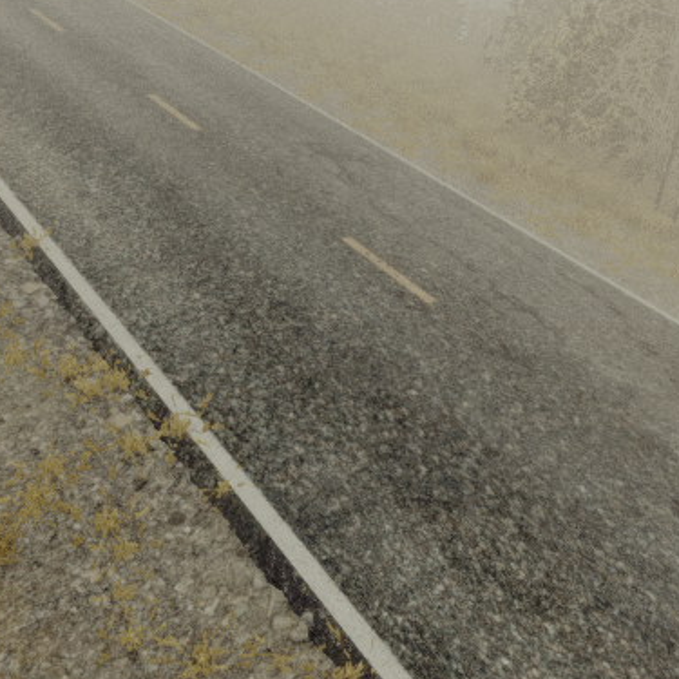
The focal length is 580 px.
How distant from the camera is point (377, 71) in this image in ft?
52.8

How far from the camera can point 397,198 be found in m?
10.1

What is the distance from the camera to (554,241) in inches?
418

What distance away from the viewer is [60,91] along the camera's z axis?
10.6 meters

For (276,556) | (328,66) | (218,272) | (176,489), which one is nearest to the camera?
(276,556)

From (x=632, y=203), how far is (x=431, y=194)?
4.88m

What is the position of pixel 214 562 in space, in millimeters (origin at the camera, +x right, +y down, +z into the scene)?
(-979, 1740, 4719)

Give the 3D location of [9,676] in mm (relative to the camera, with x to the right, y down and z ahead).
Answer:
(-2105, 2141, 3906)

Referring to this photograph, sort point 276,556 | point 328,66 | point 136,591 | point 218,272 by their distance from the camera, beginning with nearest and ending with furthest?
1. point 136,591
2. point 276,556
3. point 218,272
4. point 328,66

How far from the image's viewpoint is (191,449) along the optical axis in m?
5.36

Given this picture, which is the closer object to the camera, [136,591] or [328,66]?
[136,591]

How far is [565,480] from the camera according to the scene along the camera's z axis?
576cm

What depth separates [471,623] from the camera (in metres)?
4.55

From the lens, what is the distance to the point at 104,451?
17.4 ft

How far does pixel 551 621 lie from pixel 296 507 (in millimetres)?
2216

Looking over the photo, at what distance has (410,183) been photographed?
1080cm

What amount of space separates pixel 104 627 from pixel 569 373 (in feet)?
18.2

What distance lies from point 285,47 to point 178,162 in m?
9.92

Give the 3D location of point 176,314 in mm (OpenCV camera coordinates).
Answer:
(-1837, -310, 6607)

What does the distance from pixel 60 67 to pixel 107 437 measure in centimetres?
952

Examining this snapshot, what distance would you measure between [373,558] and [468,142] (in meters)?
11.2

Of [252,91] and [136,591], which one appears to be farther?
[252,91]
